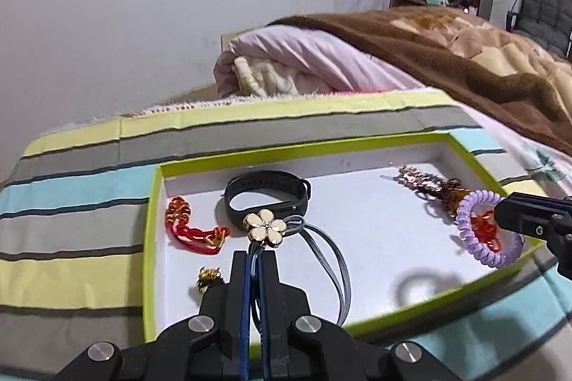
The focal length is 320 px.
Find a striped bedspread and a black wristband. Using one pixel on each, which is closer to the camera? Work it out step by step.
Striped bedspread: pixel (51, 276), depth ≈ 20.0 cm
Black wristband: pixel (270, 180), depth ≈ 25.8 cm
Compare the depths: 20.0 < 25.8
Closer: striped bedspread
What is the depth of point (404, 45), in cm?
58.4
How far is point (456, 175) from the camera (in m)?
0.275
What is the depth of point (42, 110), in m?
0.978
